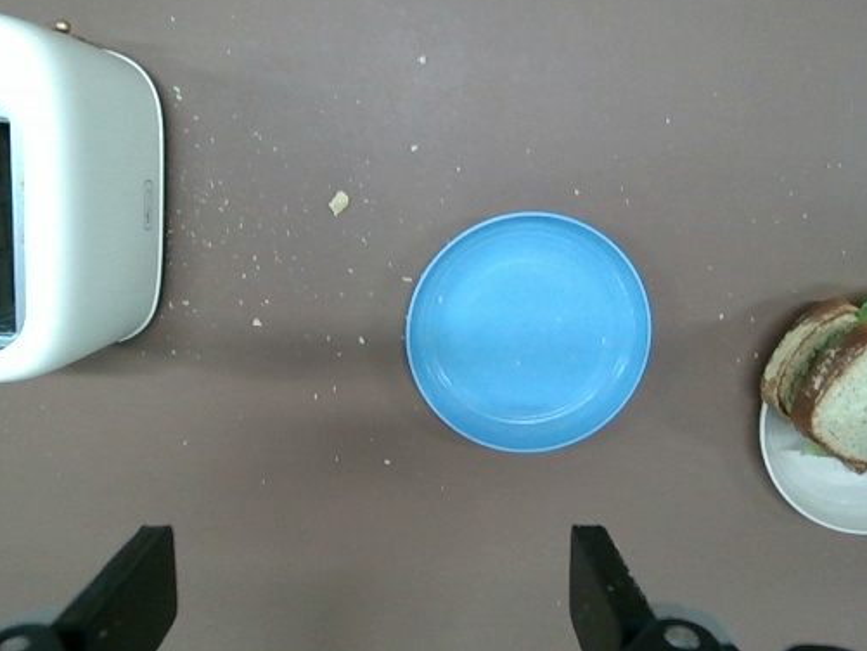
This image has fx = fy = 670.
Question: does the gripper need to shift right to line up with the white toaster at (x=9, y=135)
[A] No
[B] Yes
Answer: A

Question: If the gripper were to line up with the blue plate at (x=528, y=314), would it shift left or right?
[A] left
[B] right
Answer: B

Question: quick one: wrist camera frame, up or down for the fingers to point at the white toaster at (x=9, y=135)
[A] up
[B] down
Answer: A

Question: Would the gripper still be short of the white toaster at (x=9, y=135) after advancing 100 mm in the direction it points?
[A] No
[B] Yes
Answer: B

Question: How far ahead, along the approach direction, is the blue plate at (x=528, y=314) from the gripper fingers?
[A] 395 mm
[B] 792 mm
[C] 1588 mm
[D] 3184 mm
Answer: A

